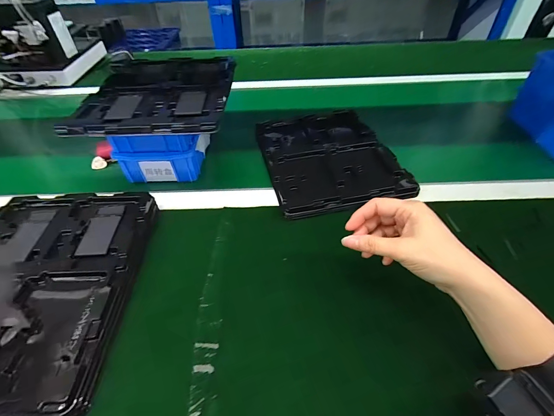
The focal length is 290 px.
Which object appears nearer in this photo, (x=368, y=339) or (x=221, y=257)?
(x=368, y=339)

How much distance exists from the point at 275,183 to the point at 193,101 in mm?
180

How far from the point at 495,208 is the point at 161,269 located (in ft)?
1.580

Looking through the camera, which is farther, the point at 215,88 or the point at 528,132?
the point at 528,132

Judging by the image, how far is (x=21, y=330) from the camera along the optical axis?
29.7 centimetres

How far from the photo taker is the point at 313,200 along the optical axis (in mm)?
458

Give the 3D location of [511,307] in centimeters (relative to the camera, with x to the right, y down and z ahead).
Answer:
(19.8, 8.4, 24.8)

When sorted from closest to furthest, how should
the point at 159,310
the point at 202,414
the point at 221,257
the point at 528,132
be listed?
the point at 202,414 < the point at 159,310 < the point at 221,257 < the point at 528,132

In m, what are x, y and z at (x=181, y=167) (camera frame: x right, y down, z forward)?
(-0.160, -0.068, 0.495)

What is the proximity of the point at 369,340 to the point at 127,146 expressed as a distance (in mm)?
444

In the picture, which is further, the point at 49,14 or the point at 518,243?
the point at 49,14

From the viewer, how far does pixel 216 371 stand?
11.84 inches

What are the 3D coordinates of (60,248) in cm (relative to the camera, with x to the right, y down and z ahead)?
(-27.4, 5.2, 37.4)

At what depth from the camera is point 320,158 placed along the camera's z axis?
539 mm

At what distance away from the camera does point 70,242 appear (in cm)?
38.0

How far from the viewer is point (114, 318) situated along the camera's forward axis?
32.1 cm

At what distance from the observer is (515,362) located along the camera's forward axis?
9.71 inches

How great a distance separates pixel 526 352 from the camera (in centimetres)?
24.0

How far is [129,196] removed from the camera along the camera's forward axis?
44.0cm

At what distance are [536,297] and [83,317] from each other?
2.060 ft

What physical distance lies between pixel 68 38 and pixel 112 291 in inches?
33.77

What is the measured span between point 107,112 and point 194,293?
0.954ft

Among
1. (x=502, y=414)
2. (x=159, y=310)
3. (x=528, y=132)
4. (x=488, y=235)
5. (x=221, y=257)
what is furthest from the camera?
(x=528, y=132)
